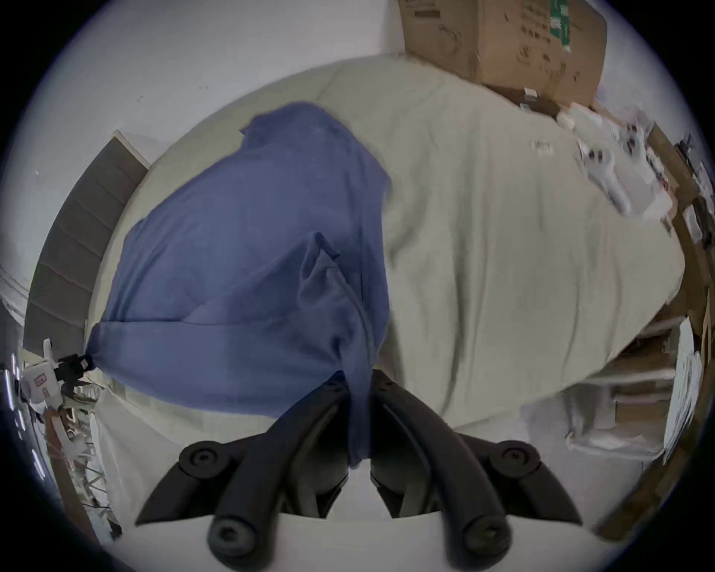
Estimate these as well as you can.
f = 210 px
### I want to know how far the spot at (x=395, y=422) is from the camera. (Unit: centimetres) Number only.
6.6

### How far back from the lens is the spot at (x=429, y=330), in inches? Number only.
5.5

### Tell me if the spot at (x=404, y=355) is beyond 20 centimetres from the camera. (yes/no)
No.

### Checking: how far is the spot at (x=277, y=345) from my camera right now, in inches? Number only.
6.6

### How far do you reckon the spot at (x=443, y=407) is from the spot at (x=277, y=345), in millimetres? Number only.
137

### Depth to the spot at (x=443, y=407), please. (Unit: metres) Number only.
0.119

